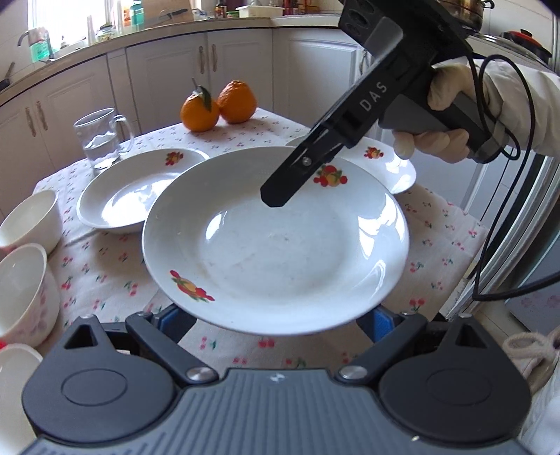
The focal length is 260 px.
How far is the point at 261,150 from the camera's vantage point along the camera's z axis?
218 mm

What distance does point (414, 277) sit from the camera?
219 millimetres

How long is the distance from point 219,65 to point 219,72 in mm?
38

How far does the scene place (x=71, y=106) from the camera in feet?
2.419

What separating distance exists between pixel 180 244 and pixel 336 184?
133 millimetres

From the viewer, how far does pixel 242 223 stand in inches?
7.55

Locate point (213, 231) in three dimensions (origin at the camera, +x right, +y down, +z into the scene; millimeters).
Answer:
(-46, -3, 183)

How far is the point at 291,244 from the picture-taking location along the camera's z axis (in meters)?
0.182

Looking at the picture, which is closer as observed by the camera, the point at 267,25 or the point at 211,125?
the point at 211,125

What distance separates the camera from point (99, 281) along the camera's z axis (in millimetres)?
214

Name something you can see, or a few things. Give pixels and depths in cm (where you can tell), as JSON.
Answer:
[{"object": "cable", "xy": [482, 257]}, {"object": "white deep plate", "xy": [273, 252], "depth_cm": 17.5}, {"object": "cherry-print tablecloth", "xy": [105, 266], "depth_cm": 22.8}]

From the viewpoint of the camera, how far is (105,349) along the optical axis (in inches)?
2.47

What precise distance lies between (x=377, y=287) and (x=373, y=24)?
19.3cm

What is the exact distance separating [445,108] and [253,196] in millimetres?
171

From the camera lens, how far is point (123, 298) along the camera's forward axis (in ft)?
0.664

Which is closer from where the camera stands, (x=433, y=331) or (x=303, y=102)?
(x=433, y=331)

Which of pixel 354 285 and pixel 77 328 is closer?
pixel 77 328

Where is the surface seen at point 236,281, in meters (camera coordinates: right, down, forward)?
(-0.025, 0.028, 0.157)
